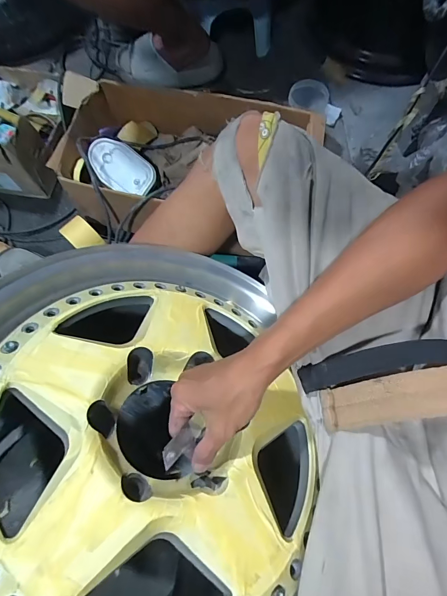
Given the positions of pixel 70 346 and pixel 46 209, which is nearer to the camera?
pixel 70 346

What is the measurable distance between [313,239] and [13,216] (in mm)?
692

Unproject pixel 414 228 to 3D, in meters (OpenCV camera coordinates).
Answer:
(0.158, -0.057, 0.286)

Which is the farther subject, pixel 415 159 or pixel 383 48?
pixel 383 48

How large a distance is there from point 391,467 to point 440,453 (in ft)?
0.14

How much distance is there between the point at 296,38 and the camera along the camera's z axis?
2.886ft

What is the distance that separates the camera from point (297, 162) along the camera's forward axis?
389 millimetres

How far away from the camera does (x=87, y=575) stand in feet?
0.87

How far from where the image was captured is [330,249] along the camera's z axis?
38.3 cm

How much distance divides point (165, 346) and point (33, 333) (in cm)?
14.1

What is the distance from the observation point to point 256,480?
0.35 metres

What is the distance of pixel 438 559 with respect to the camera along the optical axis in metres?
0.26

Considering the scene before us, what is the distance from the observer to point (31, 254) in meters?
0.65

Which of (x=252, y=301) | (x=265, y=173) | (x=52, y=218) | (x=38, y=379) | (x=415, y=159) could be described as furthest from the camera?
(x=52, y=218)

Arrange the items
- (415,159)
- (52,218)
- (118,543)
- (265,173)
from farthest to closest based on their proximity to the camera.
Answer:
(52,218) → (415,159) → (265,173) → (118,543)

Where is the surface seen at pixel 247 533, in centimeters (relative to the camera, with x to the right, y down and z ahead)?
(2.3, 22.0, 32.2)

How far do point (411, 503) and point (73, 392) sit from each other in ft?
1.02

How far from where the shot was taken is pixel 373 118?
88.9cm

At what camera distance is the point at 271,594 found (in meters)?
0.31

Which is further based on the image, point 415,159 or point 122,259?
point 415,159

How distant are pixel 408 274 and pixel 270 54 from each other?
2.851 ft

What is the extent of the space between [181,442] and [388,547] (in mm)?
198

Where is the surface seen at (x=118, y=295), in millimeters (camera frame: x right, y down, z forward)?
(-132, -3, 434)
